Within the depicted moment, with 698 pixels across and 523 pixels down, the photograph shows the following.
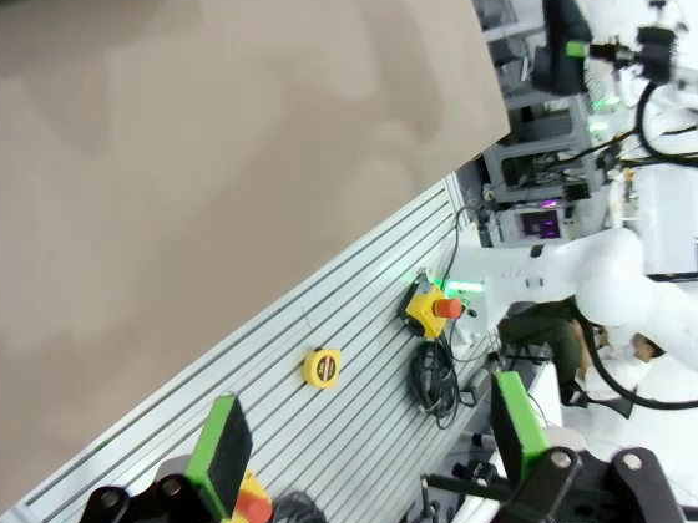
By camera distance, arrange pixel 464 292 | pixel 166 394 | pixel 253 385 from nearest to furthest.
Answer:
1. pixel 166 394
2. pixel 253 385
3. pixel 464 292

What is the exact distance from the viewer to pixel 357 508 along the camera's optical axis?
2.435 ft

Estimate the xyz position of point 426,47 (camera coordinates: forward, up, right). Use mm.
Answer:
(697, 360, 129)

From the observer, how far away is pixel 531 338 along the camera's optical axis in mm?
2540

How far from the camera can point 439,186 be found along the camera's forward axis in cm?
95.8

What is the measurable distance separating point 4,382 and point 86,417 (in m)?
0.076

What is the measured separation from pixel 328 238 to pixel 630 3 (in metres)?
3.312

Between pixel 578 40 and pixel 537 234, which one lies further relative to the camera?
pixel 537 234

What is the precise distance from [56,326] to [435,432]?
0.816 meters

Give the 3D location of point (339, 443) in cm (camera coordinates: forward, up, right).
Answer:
(72.1, -30.7, -1.7)

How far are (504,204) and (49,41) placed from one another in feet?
9.454

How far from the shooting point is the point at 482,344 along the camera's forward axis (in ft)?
3.475

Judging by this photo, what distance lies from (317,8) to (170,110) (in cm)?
26.0

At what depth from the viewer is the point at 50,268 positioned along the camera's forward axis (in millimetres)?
299

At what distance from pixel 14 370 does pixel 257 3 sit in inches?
17.21

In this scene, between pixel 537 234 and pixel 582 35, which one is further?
pixel 537 234

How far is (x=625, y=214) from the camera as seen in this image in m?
2.582

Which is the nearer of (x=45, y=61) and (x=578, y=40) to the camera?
(x=45, y=61)

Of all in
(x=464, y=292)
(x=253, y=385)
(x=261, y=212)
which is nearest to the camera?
(x=261, y=212)

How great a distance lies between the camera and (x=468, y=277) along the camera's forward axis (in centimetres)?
90.4

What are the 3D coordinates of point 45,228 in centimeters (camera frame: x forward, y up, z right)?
(29.6, 2.6, -23.5)

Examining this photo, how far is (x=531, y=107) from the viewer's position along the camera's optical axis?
8.918 feet

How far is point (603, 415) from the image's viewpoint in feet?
9.154
